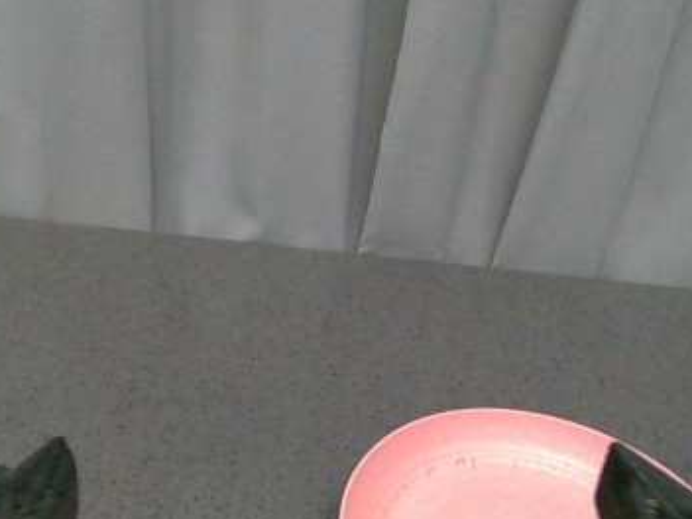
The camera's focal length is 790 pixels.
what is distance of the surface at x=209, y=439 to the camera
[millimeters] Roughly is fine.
~508 millimetres

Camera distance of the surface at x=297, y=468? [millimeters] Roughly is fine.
~495 millimetres

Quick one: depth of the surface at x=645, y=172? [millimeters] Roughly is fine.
~726 millimetres

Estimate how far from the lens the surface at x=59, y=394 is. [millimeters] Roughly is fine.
~529 millimetres

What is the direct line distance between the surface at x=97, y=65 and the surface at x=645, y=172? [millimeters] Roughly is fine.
~488 millimetres

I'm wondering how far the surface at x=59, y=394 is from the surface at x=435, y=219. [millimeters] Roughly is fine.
~378 millimetres

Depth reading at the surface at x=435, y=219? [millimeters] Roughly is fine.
~745 millimetres

